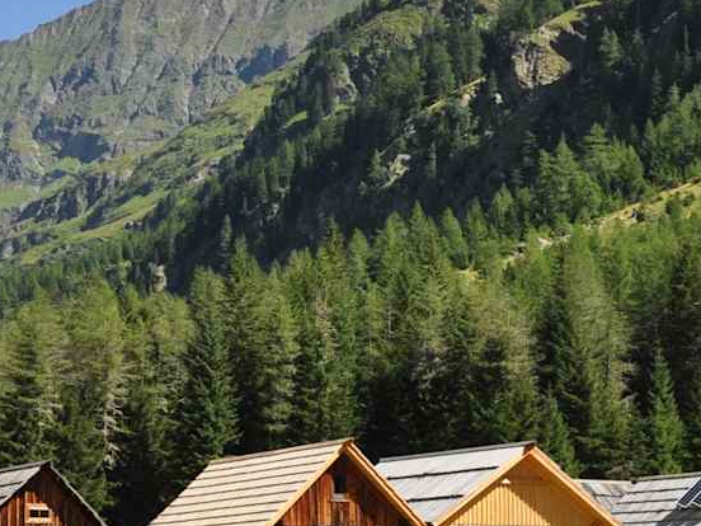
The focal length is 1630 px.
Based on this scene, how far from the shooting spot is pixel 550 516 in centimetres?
6721

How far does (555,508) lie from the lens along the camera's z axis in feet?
222

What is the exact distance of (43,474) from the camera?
237ft

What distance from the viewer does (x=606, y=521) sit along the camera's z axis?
67.5 m

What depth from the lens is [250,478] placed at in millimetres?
66444

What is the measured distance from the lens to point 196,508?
67.6m

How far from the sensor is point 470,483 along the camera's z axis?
6632 cm

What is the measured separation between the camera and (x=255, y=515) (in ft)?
204
